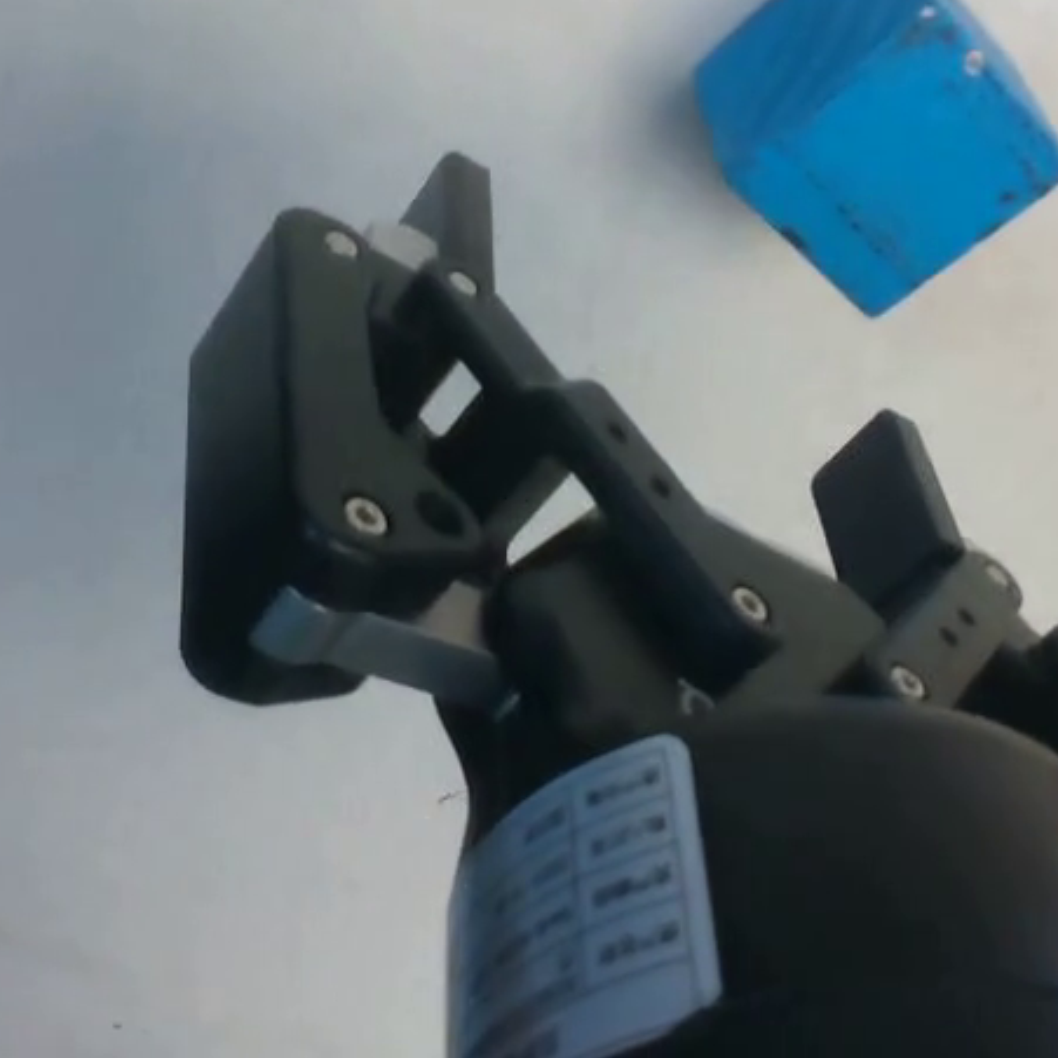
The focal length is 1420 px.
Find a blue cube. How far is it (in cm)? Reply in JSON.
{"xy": [887, 137], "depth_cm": 27.1}
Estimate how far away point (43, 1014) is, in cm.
60.0
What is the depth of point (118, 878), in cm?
53.1
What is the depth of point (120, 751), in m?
0.48
